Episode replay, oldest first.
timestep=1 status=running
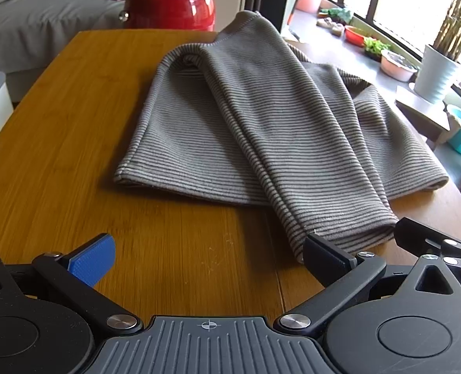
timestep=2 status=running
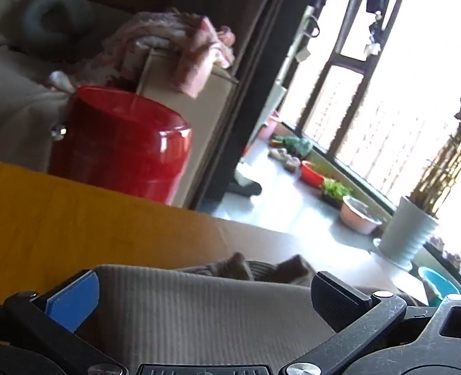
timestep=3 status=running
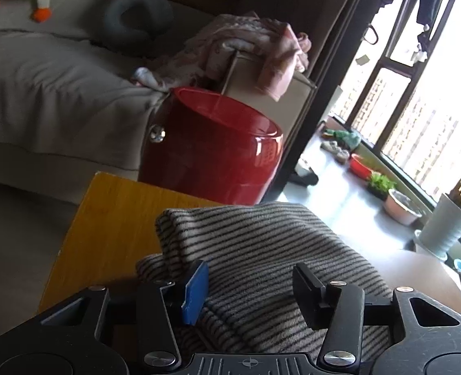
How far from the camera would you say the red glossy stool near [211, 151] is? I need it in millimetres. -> 488 mm
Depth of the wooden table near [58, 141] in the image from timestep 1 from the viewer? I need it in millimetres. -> 247 mm
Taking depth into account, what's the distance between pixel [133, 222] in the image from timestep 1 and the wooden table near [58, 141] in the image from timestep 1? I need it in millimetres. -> 125 mm
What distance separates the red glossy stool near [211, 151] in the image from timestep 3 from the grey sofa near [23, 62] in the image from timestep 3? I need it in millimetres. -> 679 mm
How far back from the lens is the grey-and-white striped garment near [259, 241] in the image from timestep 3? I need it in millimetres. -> 164 mm
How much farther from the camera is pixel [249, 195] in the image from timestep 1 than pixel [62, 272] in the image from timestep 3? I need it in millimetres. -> 51 mm
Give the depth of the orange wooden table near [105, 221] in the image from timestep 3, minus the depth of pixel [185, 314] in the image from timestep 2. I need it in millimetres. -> 43 mm
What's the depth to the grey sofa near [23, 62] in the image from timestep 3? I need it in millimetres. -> 682 mm
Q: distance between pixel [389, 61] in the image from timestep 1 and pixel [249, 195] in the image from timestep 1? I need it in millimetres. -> 2319 mm
